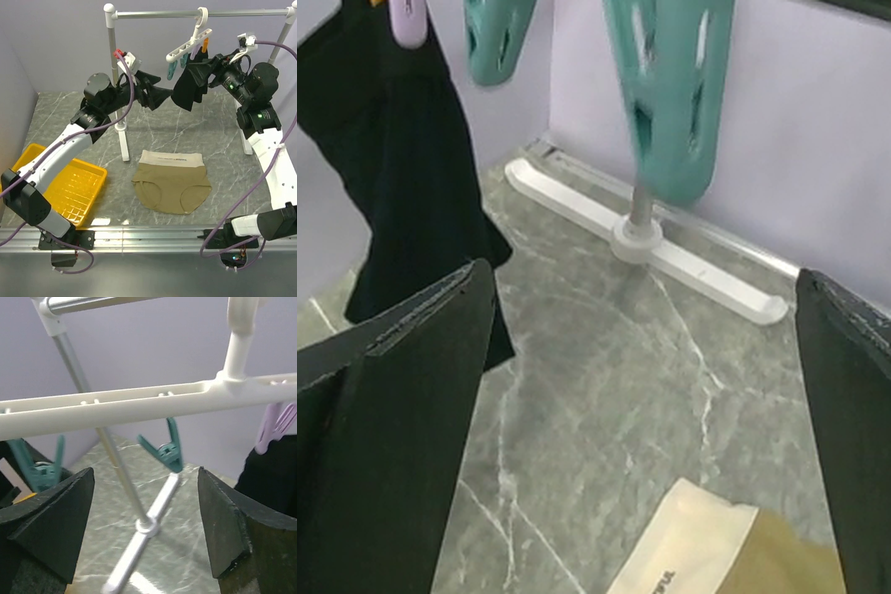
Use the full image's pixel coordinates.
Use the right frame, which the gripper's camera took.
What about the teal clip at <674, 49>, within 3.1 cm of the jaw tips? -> no
